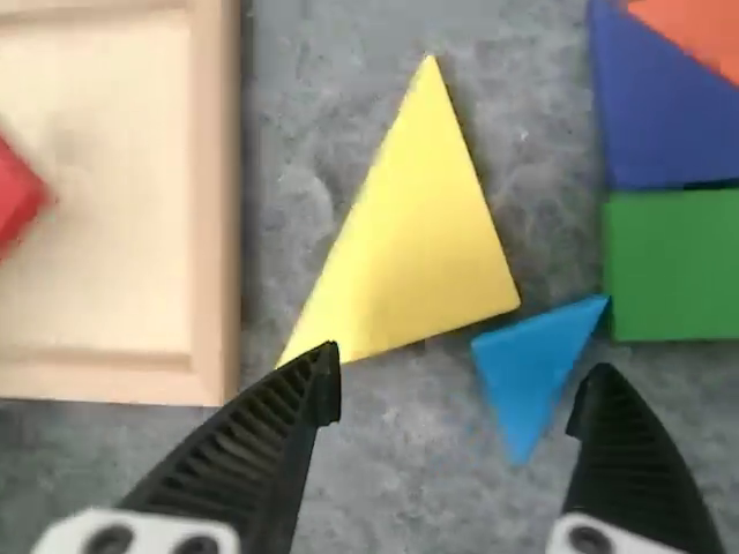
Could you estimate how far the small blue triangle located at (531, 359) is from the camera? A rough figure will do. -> 13 cm.
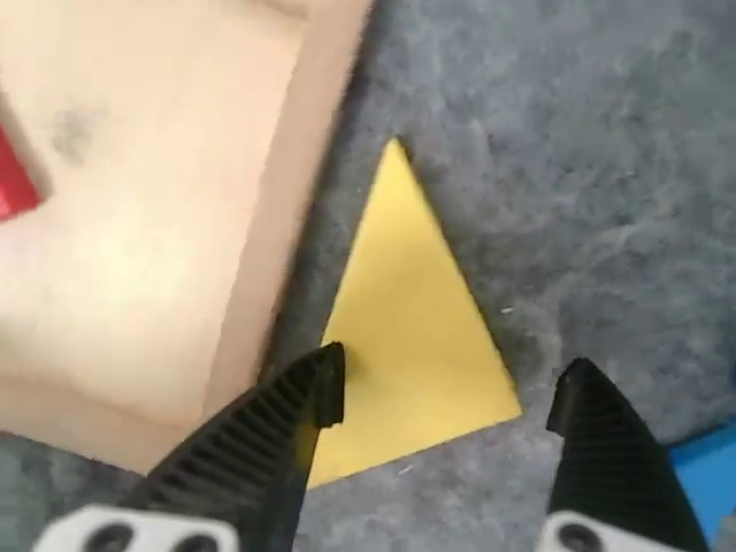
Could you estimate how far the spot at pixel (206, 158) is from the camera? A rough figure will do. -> 12 cm.
